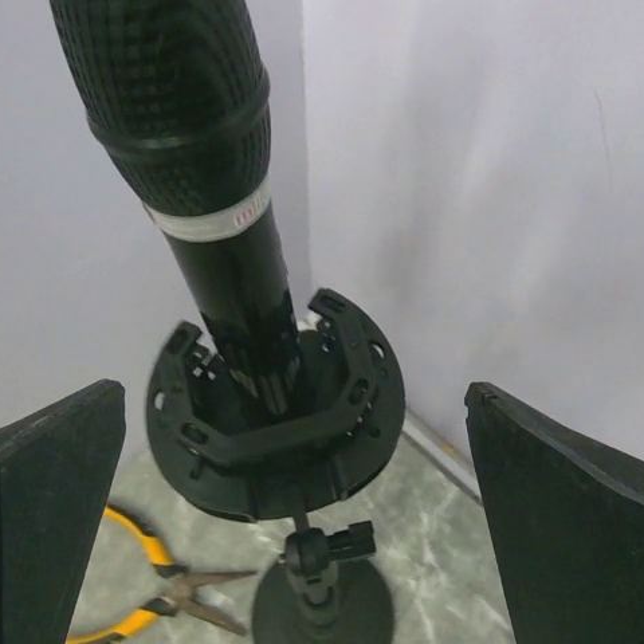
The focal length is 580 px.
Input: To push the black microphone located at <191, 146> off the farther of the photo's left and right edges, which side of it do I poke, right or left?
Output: Left.
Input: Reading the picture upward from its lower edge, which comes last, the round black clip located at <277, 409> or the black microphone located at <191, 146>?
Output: The black microphone.
